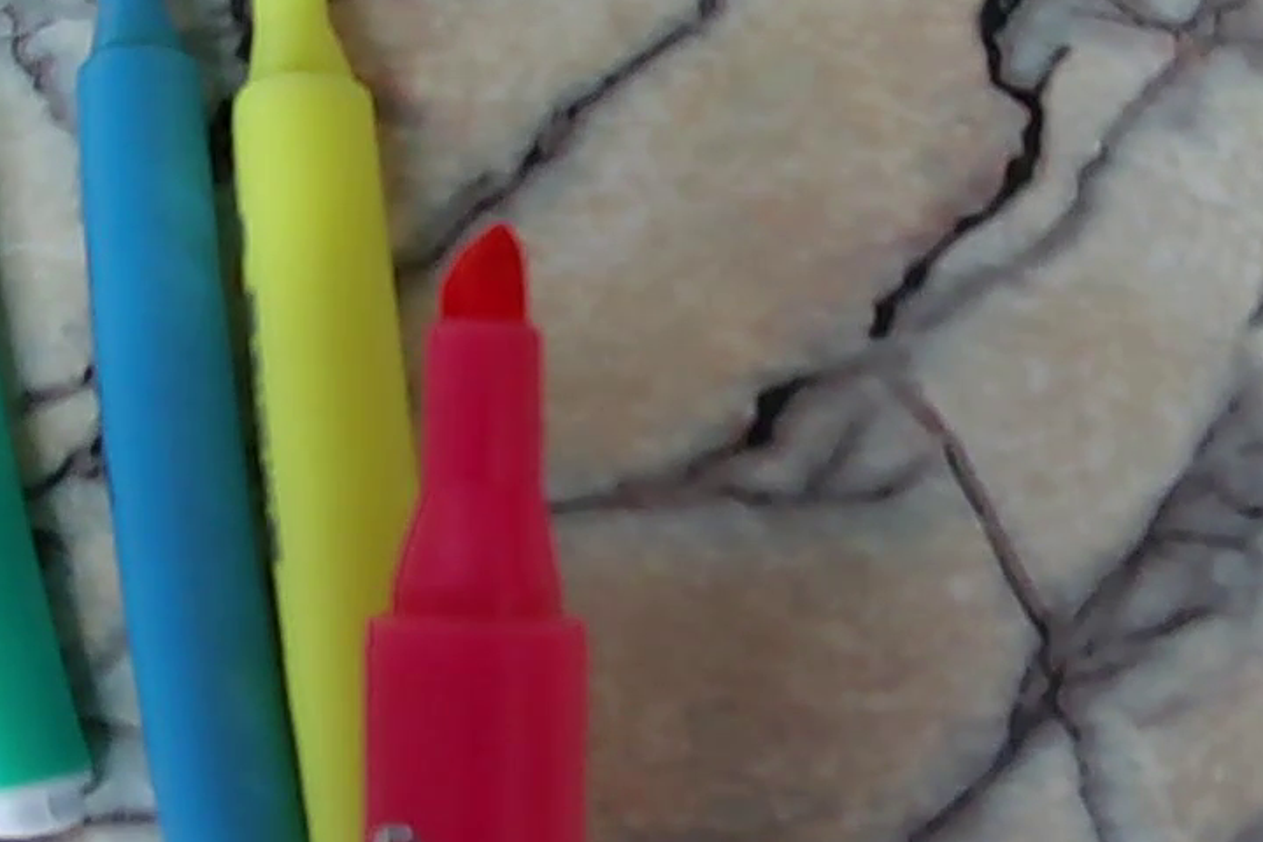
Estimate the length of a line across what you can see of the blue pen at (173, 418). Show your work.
Physical span ~ 1.4 cm
Edges: (103, 428), (241, 410)
Span in pixels = sqrt((241 - 103)**2 + (428 - 410)**2) = 139 px
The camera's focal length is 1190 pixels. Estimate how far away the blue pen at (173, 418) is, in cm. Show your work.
Distance from the camera = focal length * physical span / span in pixels = 1190 * 1.4 / 139 = 12.0 cm
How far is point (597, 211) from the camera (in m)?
0.12
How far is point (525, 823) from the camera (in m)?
0.06
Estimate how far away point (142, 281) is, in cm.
11.8
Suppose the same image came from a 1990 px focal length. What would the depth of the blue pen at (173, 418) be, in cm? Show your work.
Distance from the camera = focal length * physical span / span in pixels = 1990 * 1.4 / 139 = 20.0 cm
